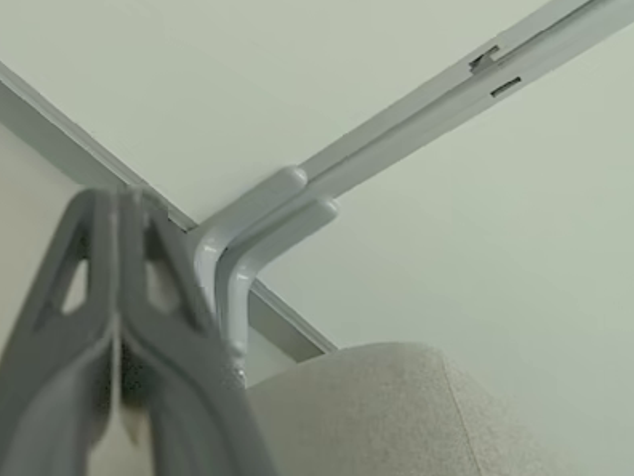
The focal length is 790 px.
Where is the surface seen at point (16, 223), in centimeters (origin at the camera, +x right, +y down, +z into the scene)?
(-32.7, -1.4, 83.0)

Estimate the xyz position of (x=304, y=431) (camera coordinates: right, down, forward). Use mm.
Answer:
(-13, 170, 734)

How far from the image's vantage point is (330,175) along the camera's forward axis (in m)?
1.00

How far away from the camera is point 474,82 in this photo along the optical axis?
94.7 centimetres

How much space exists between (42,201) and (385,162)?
41.6cm

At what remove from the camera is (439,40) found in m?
0.91

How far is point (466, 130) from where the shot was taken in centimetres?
99.5

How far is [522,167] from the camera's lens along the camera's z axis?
3.426 ft

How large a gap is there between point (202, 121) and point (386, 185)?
0.817 feet

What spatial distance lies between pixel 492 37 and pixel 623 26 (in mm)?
134

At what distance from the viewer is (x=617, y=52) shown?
95.4cm

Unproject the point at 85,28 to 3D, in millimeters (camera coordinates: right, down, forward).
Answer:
(-244, -230, 812)

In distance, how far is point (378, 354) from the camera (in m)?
0.77

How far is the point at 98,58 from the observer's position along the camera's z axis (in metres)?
0.84

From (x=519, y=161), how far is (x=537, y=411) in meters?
0.51

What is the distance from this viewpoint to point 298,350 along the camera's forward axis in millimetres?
1224
